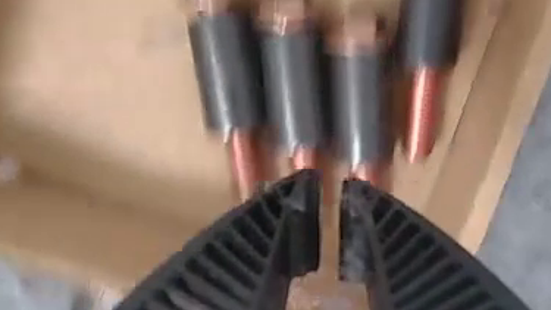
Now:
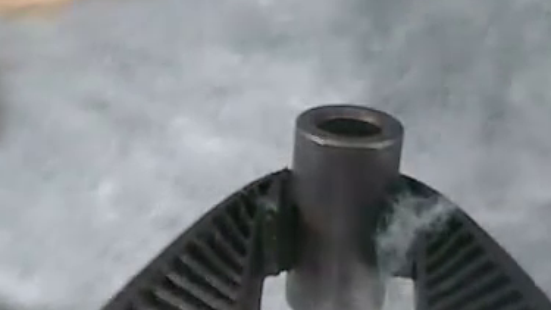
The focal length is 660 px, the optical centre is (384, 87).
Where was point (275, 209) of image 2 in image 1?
on the gripper
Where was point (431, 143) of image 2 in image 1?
out of view
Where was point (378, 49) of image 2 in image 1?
out of view
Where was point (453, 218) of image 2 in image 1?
on the gripper
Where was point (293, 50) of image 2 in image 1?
out of view
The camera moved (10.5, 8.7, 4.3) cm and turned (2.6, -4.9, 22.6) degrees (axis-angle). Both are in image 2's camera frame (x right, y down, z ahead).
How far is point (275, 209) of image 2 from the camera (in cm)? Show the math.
In image 1: it moves with the camera, so can't triangulate
Depth by eye: about 11.2 cm
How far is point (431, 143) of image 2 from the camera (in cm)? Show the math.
In image 1: out of view, so can't triangulate
Depth by eye: about 15.8 cm
